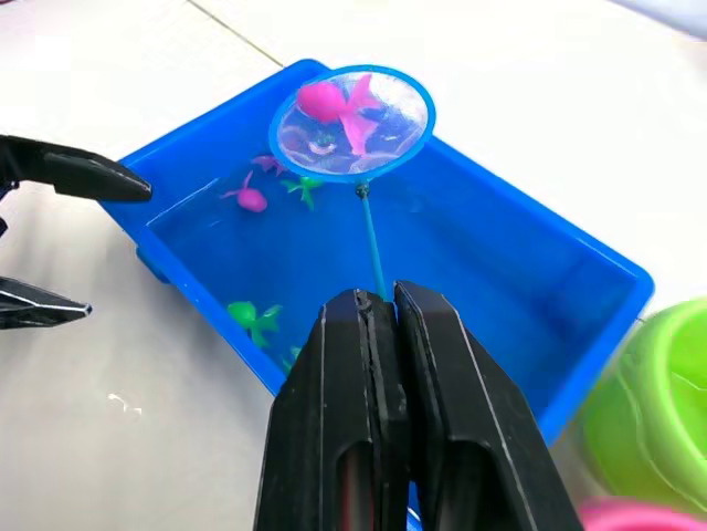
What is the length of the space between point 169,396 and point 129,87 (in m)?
0.341

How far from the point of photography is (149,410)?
0.918 feet

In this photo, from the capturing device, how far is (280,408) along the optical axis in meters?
0.061

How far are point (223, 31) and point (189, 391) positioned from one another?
0.426 meters

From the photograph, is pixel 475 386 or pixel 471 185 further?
pixel 471 185

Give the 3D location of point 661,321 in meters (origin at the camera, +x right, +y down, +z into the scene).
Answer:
(0.151, 0.029, 0.212)

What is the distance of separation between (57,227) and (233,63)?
0.252 metres

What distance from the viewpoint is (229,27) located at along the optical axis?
0.522 metres

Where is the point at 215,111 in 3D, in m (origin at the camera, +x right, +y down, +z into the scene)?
(-0.099, -0.109, 0.317)

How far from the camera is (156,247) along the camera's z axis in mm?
264

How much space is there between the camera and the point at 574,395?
196mm

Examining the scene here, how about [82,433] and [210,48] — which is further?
[210,48]

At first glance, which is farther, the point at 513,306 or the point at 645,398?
the point at 513,306

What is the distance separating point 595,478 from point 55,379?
0.340 meters

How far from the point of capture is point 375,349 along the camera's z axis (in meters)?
0.069

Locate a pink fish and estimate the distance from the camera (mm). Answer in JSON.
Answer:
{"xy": [330, 102], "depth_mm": 191}

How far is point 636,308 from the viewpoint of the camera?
8.81 inches

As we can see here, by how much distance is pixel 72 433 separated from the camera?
0.896ft
